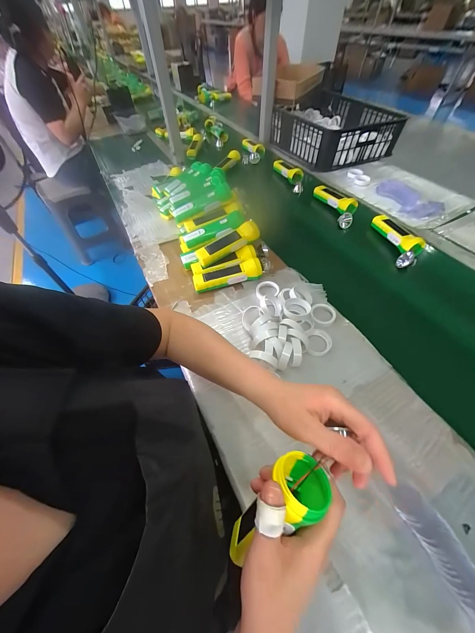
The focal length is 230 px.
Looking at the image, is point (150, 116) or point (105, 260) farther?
point (105, 260)

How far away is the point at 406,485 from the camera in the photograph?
31.4cm

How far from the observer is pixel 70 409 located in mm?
175

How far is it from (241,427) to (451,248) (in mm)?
719

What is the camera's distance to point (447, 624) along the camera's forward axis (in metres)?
0.25

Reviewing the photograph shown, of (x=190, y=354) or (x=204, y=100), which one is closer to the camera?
(x=190, y=354)

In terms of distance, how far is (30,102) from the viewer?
107.1 cm

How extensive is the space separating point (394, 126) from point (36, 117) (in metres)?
1.65

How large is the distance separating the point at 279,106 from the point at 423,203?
80.7 centimetres

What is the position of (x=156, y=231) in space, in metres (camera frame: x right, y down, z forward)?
(-0.249, -0.262, 0.694)

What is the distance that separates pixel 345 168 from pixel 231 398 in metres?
1.02

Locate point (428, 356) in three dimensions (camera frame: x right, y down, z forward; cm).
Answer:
(38.7, 8.1, 45.8)

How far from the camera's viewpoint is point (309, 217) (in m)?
0.81

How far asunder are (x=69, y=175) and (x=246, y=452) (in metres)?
1.99

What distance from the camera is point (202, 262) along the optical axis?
52.4 cm

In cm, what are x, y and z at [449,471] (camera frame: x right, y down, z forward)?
(30.6, 22.3, 32.5)

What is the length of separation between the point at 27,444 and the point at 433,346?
0.63 metres

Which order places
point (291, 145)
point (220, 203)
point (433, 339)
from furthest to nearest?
1. point (291, 145)
2. point (220, 203)
3. point (433, 339)

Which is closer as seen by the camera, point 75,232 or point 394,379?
point 394,379

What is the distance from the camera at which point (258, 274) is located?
53.9cm

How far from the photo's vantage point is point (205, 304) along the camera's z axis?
521 mm

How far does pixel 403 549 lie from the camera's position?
0.924 ft

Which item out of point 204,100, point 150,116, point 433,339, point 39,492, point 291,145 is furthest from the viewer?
point 204,100
